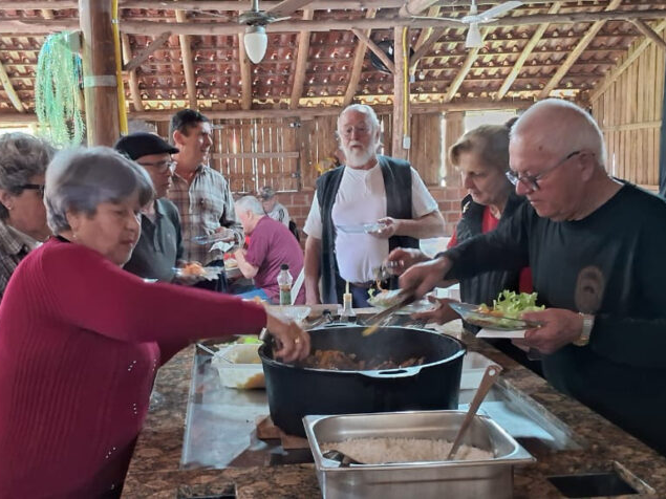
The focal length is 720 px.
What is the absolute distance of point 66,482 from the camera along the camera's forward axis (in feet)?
5.06

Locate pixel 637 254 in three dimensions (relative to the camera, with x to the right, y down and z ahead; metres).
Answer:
(0.76, 0.01, 1.83)

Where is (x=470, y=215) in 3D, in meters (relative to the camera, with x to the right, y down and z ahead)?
(0.58, -0.14, 3.06)

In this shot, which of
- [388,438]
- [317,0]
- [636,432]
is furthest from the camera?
[317,0]

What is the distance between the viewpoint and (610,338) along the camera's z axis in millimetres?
1770

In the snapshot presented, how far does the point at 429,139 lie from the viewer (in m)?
12.2

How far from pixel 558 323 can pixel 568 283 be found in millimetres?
350

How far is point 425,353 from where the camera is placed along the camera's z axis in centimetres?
188

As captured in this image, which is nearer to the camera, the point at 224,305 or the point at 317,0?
the point at 224,305

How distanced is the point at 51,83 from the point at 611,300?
2959 millimetres

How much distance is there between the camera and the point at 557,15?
391 inches

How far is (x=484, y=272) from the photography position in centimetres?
246

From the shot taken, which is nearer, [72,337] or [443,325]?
[72,337]

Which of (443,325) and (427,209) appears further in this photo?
(427,209)

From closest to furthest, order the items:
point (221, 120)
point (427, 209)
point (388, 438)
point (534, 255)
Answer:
point (388, 438), point (534, 255), point (427, 209), point (221, 120)

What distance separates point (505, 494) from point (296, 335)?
58cm

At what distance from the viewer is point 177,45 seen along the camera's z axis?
10.6 metres

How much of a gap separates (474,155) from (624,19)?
8887 millimetres

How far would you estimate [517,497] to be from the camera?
130cm

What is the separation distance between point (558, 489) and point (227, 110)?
1088 cm

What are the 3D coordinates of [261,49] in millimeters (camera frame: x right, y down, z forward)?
(-555, -1555, 5616)

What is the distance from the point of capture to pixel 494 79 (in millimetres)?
12070

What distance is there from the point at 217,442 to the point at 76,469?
0.30 m
